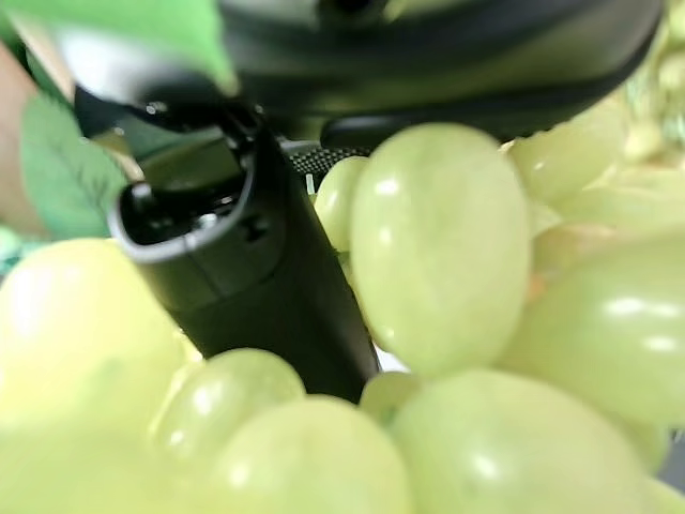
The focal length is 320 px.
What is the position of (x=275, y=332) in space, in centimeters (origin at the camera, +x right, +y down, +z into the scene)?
(-1.2, 1.3, 6.1)

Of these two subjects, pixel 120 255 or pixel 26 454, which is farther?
pixel 120 255

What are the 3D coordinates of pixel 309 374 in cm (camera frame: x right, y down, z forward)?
(-0.6, 2.2, 6.6)

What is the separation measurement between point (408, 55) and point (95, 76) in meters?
0.04

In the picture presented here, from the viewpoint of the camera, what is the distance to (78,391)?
0.06 meters

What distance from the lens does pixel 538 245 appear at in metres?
0.07

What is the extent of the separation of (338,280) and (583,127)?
0.07m

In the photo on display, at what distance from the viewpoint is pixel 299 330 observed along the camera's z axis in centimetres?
6.2

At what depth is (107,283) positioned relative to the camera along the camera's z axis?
2.37 inches

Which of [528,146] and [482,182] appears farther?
[528,146]

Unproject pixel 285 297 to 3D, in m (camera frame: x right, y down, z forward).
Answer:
(-0.010, 0.006, 0.058)

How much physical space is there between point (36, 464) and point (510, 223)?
0.08m

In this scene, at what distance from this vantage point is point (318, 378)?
6.7cm

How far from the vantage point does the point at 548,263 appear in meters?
0.06

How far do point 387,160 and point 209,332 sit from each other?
45 mm

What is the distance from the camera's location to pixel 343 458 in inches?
1.90

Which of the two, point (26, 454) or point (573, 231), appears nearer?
point (26, 454)

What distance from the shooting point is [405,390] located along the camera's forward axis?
69mm

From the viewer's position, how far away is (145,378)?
0.06 meters

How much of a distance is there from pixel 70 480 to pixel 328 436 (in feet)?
0.12
